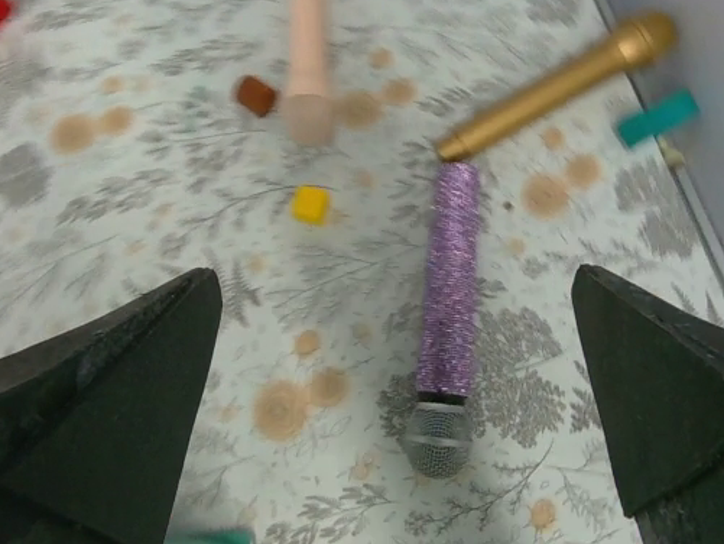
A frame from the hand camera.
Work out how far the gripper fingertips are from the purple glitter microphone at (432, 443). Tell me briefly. The fingertips are 32.5 centimeters from the purple glitter microphone.
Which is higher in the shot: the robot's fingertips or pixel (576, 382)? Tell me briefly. The robot's fingertips are higher in the shot.
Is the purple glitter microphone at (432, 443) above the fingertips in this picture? No.
